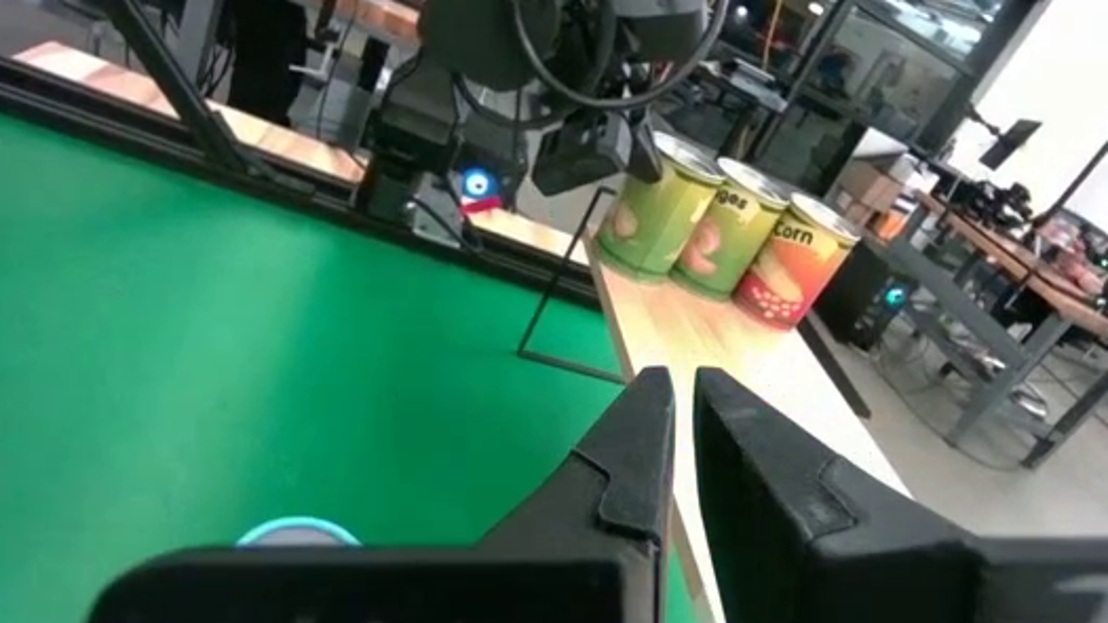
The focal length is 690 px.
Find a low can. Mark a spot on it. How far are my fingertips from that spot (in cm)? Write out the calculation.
Where the fingertips would meet: at (696, 402), depth ≈ 10.9 cm
Low can: at (657, 214), depth ≈ 51.1 cm
Ahead = object depth - fingertip depth = 51.1 - 10.9 = 40.2 cm
Right of the fingertips ≈ 1.0 cm
Down from the fingertips ≈ -7.1 cm
Distance = √(ahead² + right² + down²) = √(40.2² + 1.0² + (-7.1)²) = 40.8 cm
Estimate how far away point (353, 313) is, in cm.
57.6
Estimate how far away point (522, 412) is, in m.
0.575
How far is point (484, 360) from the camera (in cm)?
60.9
